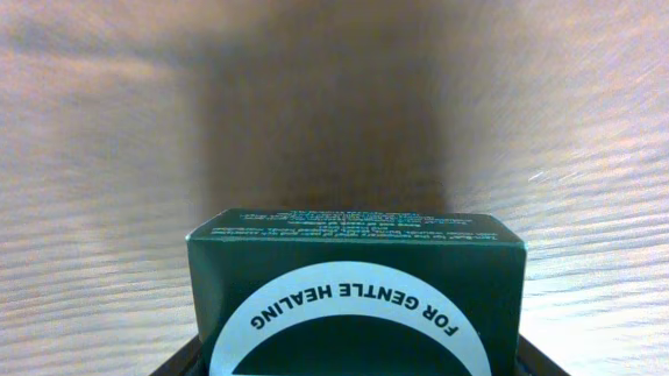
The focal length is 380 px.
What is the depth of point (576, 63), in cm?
10.3
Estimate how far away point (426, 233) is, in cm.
7.0
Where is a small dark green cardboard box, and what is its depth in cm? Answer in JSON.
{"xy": [358, 303], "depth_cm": 6.5}
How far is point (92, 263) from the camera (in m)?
0.120
